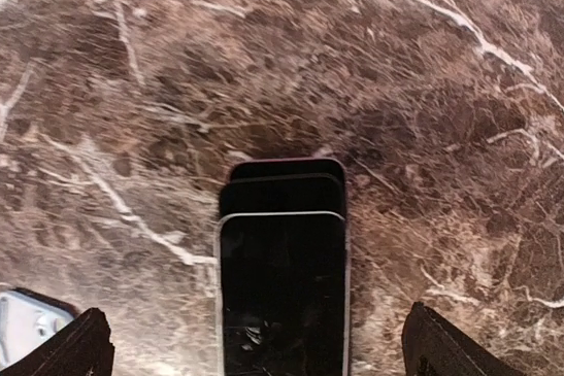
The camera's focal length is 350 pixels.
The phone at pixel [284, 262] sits 7.4 inches from the camera.
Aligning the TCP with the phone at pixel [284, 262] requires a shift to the right.
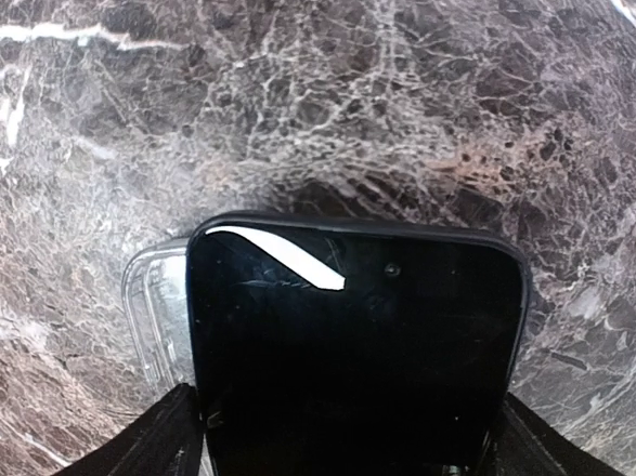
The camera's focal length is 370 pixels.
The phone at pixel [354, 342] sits 3.1 inches from the camera.
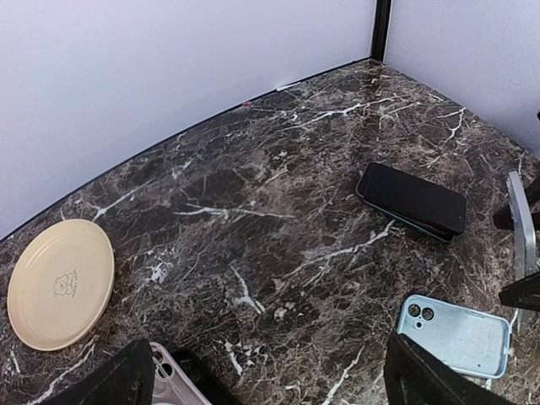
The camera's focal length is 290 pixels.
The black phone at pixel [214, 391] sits 9.8 inches from the camera.
